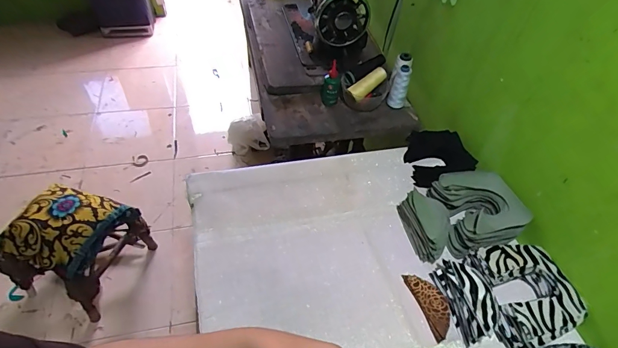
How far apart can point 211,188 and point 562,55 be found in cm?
66.8

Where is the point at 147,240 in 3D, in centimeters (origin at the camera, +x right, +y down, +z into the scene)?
(-63.7, 26.3, 147.9)

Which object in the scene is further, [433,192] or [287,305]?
[433,192]

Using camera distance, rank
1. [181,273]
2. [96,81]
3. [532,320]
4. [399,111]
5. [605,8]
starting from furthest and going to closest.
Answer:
[96,81], [181,273], [399,111], [532,320], [605,8]

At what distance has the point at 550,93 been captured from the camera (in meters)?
0.625

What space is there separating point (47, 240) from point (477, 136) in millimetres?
1243

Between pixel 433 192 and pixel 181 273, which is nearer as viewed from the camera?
pixel 433 192

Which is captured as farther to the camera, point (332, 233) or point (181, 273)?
point (181, 273)

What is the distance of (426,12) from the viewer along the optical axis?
97.0 centimetres

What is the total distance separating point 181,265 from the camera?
144.4 centimetres

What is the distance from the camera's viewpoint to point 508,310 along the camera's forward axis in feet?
1.950

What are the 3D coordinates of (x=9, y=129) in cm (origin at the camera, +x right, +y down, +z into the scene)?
(-162.4, -24.3, 202.7)

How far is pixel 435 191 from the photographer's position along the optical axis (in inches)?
29.19

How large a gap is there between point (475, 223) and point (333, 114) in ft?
1.524

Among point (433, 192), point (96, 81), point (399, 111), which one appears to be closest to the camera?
point (433, 192)

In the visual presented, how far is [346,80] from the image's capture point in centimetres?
97.4

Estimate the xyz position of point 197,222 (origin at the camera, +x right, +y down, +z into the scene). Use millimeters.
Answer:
(-219, 95, 736)

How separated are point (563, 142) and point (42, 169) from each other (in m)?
2.128

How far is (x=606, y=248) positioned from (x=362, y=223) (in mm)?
386

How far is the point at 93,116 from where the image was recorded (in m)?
2.138

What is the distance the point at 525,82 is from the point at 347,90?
0.408 m

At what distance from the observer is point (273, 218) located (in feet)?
2.404

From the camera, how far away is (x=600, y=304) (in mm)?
580
